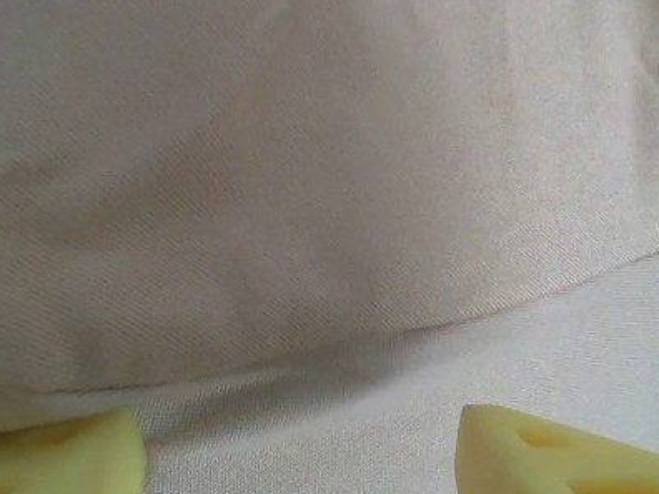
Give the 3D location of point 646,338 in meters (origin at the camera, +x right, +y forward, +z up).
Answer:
(0.067, 0.144, -0.019)

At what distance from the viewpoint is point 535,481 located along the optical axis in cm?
7.2

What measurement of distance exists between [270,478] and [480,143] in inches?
2.50

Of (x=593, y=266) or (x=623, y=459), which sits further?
(x=593, y=266)

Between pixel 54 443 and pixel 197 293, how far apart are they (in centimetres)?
2.6

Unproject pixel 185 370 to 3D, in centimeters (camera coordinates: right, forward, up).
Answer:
(-2.1, 9.3, -1.7)

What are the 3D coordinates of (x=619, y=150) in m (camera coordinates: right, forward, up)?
(0.055, 0.126, 0.018)

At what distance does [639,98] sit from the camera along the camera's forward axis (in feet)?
0.419

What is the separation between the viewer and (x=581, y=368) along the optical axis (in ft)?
0.446

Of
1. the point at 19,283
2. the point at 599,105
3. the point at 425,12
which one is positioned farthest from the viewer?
the point at 599,105

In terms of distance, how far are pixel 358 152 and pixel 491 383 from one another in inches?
2.05

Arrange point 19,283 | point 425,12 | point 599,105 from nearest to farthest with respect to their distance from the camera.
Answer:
point 19,283
point 425,12
point 599,105

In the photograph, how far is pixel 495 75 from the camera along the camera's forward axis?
0.109 meters

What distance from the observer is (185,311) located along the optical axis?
8.9 cm

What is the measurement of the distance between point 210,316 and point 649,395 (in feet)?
0.347

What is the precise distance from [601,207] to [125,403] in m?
0.091

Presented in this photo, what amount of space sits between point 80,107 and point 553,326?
0.095 meters

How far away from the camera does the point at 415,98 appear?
10.3 cm

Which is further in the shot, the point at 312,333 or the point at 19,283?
the point at 312,333

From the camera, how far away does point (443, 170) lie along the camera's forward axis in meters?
0.109

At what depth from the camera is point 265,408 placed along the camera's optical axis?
0.101 metres

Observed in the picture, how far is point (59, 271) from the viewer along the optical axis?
0.263 ft

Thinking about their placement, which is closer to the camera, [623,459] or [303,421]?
[623,459]
